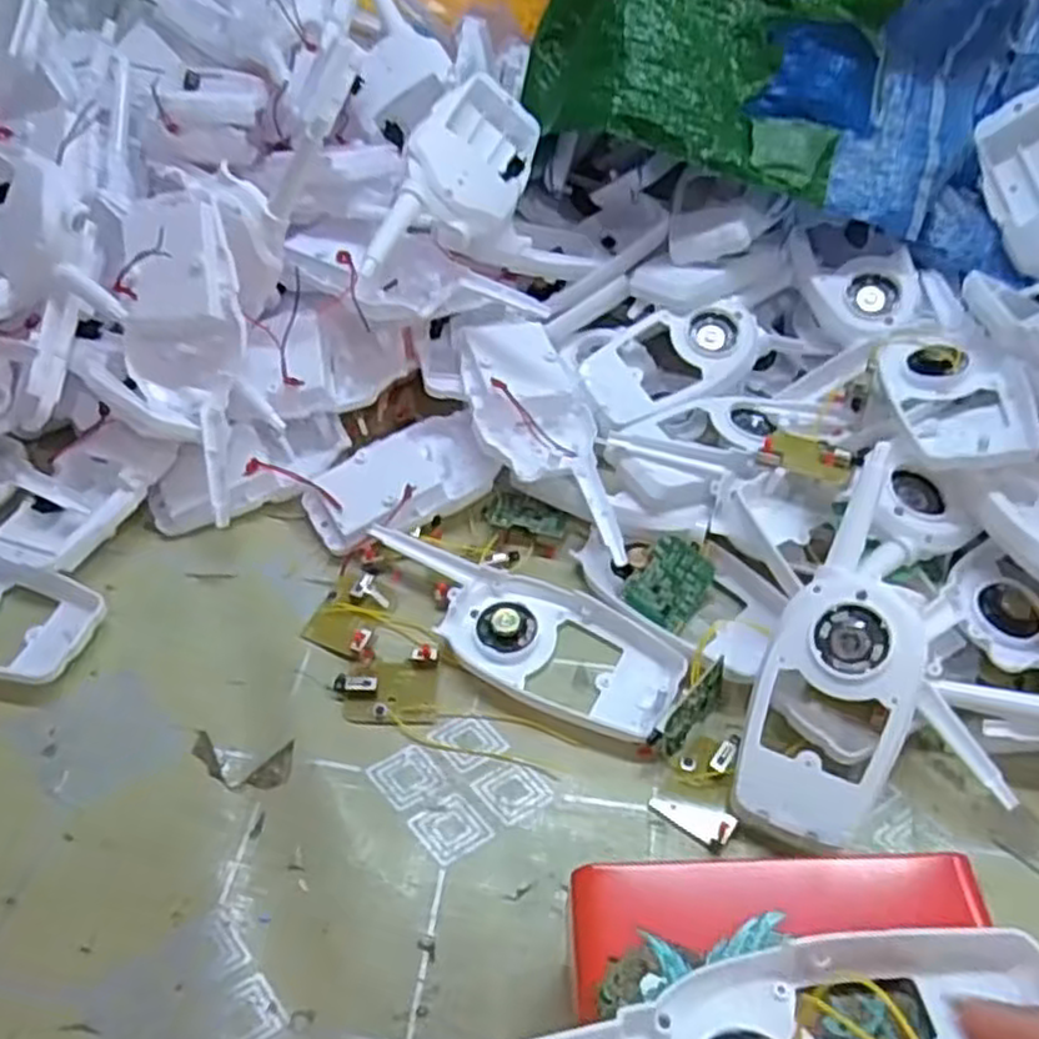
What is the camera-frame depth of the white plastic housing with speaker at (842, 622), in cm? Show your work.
Edges: (892, 447), (746, 822)
True size across the line of sight ~ 16.4 cm
Size in the image = sqrt((892 - 746)**2 + (822 - 447)**2) = 402 px
Focal length ~ 870 px
Distance from the camera = focal length * true size / size in the image = 870 * 16.4 / 402 = 35.5 cm
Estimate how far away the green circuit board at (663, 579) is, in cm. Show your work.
Edges: (698, 545), (642, 616)
True size across the line of sight ~ 4.4 cm
Size in the image = sqrt((698 - 642)**2 + (616 - 545)**2) = 90 px
Distance from the camera = focal length * true size / size in the image = 870 * 4.4 / 90 = 42.5 cm
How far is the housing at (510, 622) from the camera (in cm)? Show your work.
Edges: (372, 536), (679, 690)
True size across the line of sight ~ 16.2 cm
Size in the image = sqrt((679 - 372)**2 + (690 - 536)**2) = 343 px
Distance from the camera = focal length * true size / size in the image = 870 * 16.2 / 343 = 41.1 cm
